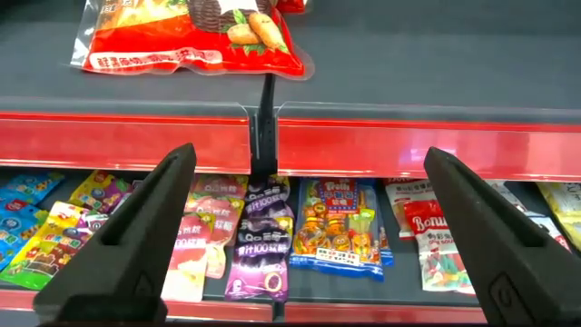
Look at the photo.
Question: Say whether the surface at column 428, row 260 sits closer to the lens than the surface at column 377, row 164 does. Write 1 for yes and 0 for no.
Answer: 0

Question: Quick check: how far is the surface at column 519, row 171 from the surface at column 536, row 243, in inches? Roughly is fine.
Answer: About 8 inches.

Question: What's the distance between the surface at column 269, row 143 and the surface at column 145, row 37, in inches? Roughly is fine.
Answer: It's about 5 inches.

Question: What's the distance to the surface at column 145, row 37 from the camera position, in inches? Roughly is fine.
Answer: The surface at column 145, row 37 sits about 10 inches away.

